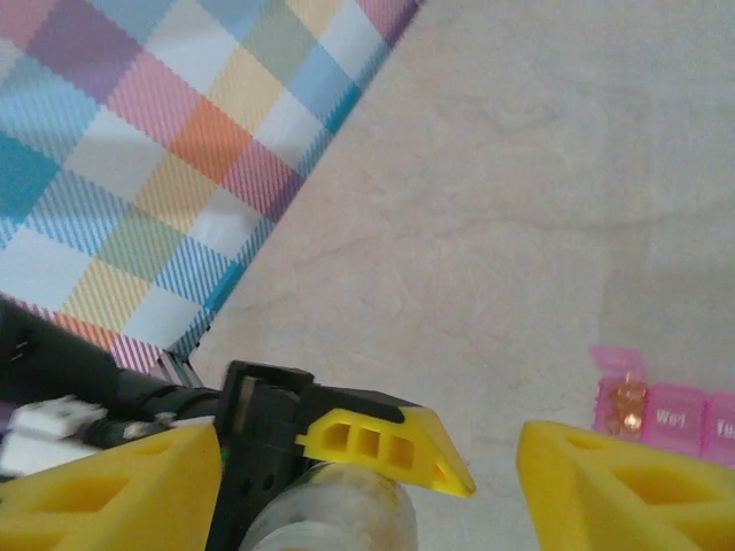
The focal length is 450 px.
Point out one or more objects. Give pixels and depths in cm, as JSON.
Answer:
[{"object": "pink pill box", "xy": [677, 410], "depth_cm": 26.2}]

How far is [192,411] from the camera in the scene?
0.204m

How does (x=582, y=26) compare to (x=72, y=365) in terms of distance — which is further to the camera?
(x=582, y=26)

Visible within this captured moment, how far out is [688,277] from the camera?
30.7cm

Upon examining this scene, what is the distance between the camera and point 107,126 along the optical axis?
0.551 m

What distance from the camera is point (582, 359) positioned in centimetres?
32.7

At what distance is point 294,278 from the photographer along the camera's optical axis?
1.902 ft

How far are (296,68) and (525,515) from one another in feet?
2.073

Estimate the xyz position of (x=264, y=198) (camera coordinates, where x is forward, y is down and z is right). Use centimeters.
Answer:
(71.3, -12.5, -15.4)

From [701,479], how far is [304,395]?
0.124 m

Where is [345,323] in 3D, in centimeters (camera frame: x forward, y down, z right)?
(49.0, 5.0, -1.8)

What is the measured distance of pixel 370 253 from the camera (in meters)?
0.511

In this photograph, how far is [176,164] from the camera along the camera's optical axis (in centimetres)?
61.6

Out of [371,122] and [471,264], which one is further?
[371,122]

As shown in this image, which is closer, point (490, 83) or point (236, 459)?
point (236, 459)

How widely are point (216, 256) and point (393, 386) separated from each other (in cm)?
40.3

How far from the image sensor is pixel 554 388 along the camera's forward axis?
13.02 inches

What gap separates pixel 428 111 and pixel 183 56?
321 mm
